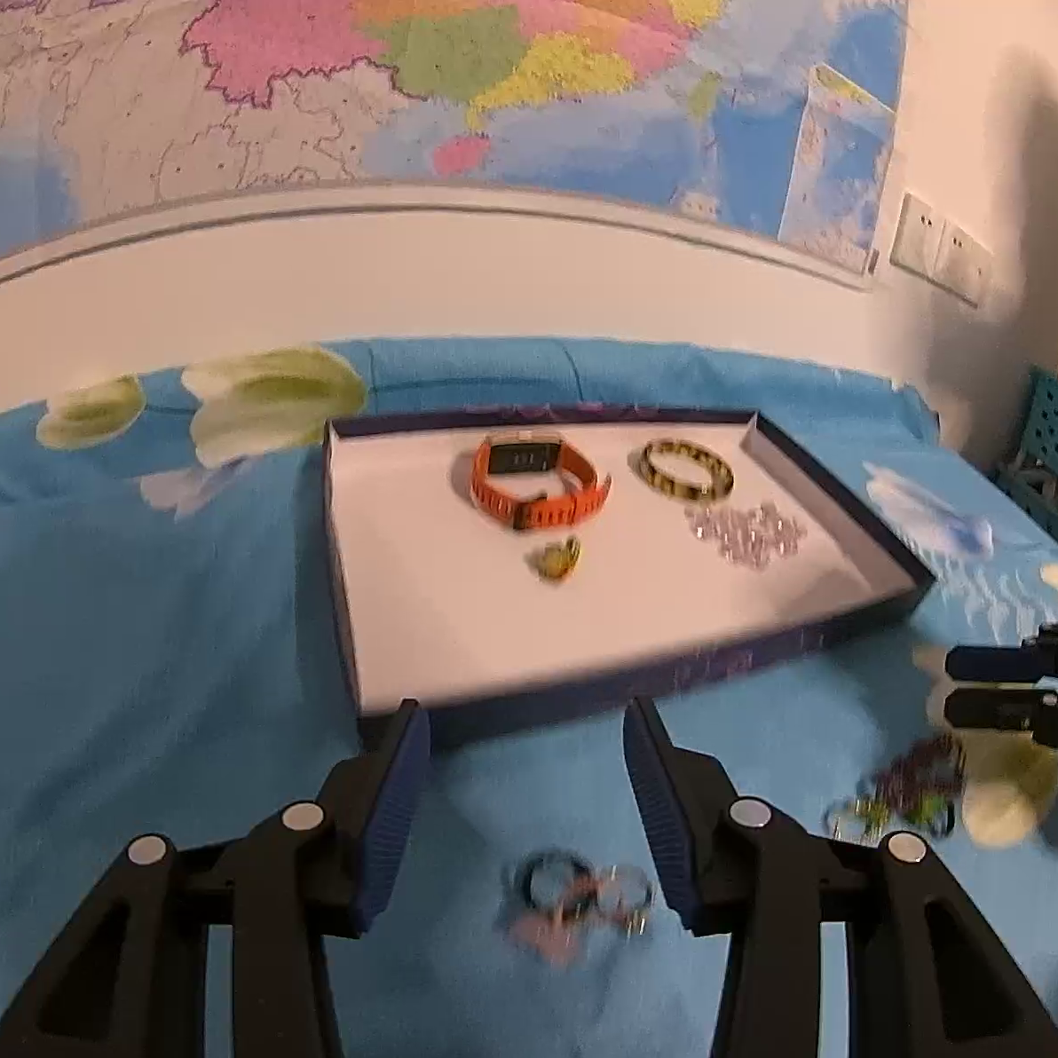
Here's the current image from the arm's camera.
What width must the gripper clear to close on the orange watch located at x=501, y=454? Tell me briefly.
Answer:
Approximately 7.2 cm.
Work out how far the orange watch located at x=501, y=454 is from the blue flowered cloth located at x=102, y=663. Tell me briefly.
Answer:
About 22.3 cm.
